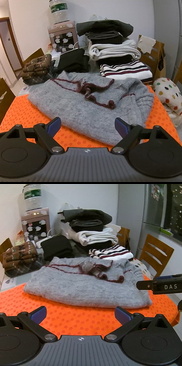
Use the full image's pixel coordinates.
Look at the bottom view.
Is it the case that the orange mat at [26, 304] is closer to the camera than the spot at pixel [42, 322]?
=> No
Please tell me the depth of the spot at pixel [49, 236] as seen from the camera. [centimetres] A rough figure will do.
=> 94 centimetres
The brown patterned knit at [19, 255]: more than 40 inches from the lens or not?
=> No
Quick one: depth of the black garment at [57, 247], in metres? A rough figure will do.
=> 0.58 metres
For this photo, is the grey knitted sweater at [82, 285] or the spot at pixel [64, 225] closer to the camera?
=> The grey knitted sweater at [82, 285]
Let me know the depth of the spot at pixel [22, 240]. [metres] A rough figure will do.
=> 0.86 metres
